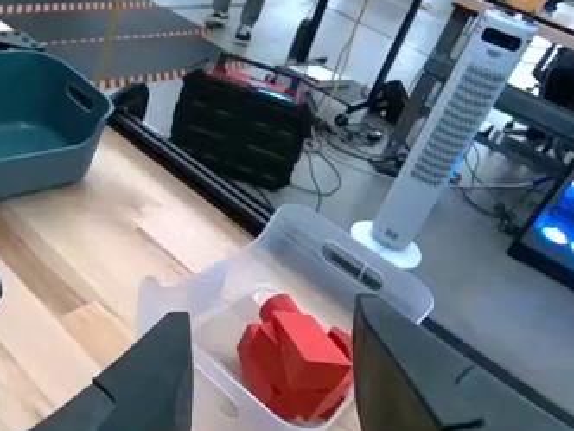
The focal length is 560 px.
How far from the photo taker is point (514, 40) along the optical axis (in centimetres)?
184.0

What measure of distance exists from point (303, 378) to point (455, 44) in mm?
2619

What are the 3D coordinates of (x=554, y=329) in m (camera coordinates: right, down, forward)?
(1.016, 0.447, 2.343)

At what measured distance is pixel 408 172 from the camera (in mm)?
2157

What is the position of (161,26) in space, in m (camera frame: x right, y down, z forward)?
(-0.853, -1.269, 3.757)

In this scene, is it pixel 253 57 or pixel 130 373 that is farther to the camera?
pixel 253 57

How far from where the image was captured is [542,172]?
3.03 m

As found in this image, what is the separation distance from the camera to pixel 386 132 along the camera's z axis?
336.2 cm

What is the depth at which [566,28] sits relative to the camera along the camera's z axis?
2.50m

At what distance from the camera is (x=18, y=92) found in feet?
1.84

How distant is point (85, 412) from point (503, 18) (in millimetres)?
1978

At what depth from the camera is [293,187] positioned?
2558mm

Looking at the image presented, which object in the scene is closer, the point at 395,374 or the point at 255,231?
the point at 395,374

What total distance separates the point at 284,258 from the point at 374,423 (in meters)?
0.39

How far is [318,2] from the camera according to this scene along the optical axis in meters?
3.42

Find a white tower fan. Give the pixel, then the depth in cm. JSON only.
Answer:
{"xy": [452, 118], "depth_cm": 200.9}

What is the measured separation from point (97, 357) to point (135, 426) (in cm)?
34.3
